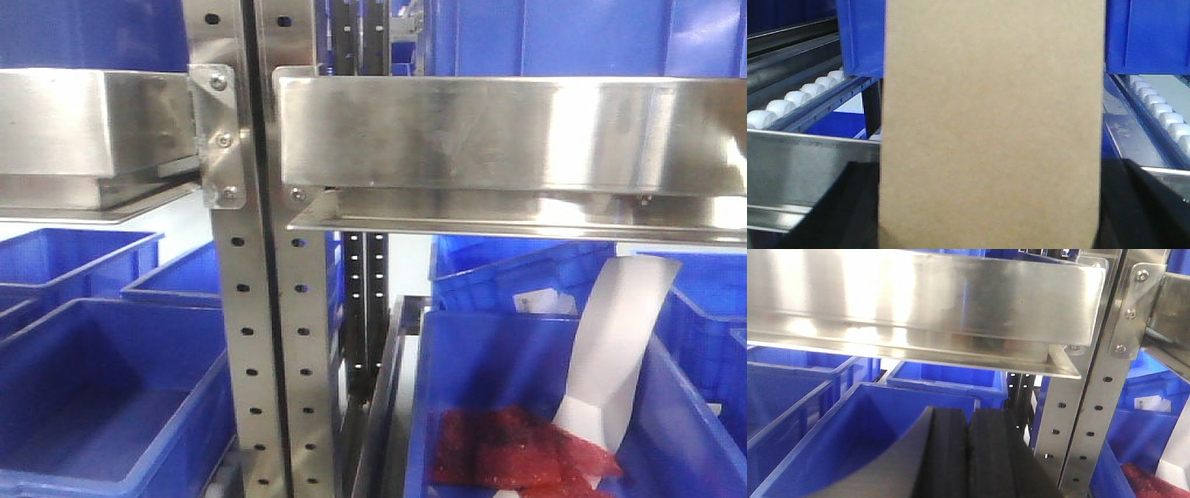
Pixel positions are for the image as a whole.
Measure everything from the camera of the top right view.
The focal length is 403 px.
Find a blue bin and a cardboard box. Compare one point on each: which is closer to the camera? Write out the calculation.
Blue bin: pixel (857, 17), depth ≈ 59.7 cm
Cardboard box: pixel (997, 73), depth ≈ 8.8 cm
Depths: 8.8 < 59.7
Answer: cardboard box
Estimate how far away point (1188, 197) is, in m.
0.356
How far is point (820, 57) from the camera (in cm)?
73.7
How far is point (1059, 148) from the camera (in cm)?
8.8
